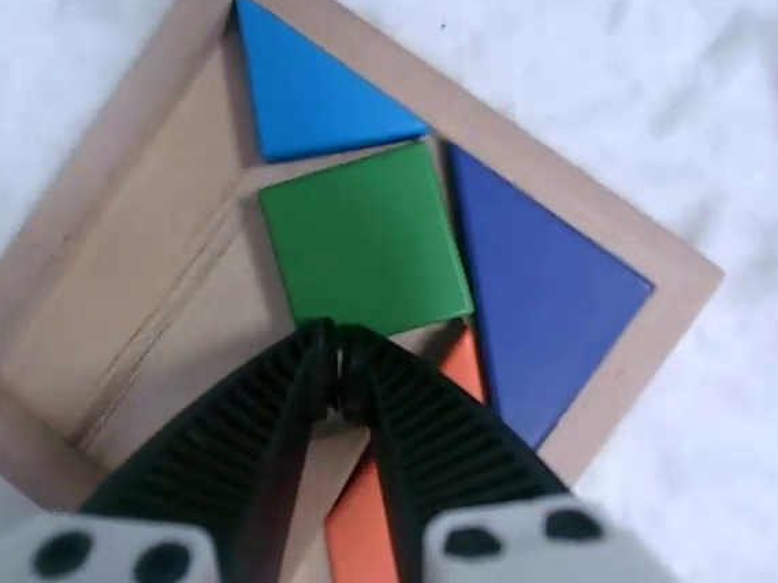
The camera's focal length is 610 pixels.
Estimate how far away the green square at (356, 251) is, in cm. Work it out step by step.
True size ~ 3.7 cm
Edges: (280, 273), (450, 224)
Size in pixels = sqrt((450 - 280)**2 + (273 - 224)**2) = 177 px
Depth = focal length * true size / size in pixels = 610 * 3.7 / 177 = 12.8 cm
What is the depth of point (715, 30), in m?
0.134
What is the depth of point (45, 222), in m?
0.135
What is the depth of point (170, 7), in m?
0.137
